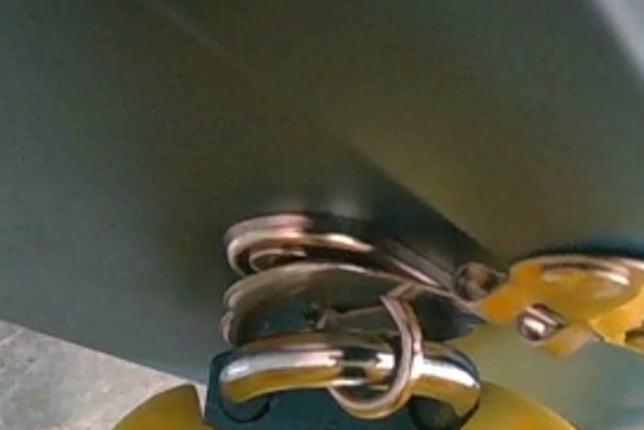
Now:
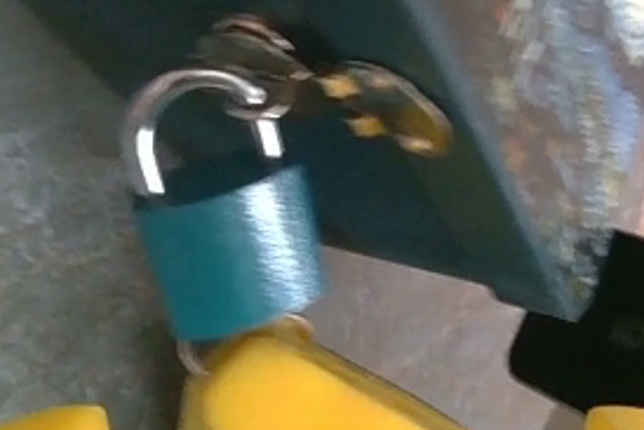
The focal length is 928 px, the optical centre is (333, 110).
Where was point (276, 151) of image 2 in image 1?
moved
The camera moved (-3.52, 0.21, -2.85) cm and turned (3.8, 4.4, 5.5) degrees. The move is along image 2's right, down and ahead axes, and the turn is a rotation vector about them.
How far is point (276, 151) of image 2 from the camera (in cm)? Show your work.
Match in image 1: it moved, so can't triangulate
Estimated depth ≈ 13.4 cm
